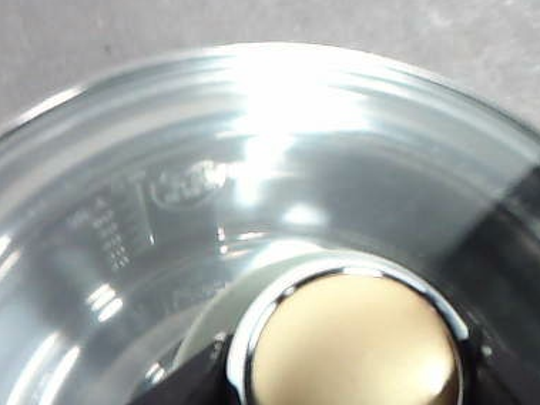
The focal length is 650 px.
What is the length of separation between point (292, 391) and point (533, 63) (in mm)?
374

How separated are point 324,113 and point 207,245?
0.061 m

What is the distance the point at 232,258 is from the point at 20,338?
0.224 feet

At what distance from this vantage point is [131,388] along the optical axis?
0.703 feet

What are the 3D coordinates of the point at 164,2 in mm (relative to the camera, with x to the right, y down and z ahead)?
(-64, -124, 418)

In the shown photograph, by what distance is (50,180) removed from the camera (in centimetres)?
20.6

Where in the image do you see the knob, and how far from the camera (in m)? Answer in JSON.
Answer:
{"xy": [352, 372], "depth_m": 0.105}

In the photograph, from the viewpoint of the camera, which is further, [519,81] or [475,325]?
[519,81]

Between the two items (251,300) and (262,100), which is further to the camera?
(262,100)

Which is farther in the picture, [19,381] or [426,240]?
[426,240]

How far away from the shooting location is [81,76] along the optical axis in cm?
38.7

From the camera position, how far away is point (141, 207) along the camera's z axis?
0.218m

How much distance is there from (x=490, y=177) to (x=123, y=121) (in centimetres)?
12.3

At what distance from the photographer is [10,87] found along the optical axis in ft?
1.251

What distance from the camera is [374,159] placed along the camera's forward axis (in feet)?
0.735

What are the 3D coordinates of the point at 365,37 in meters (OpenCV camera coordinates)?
(0.061, -0.106, 0.416)

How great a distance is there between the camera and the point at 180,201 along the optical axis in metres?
0.221

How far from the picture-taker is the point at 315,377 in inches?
4.15
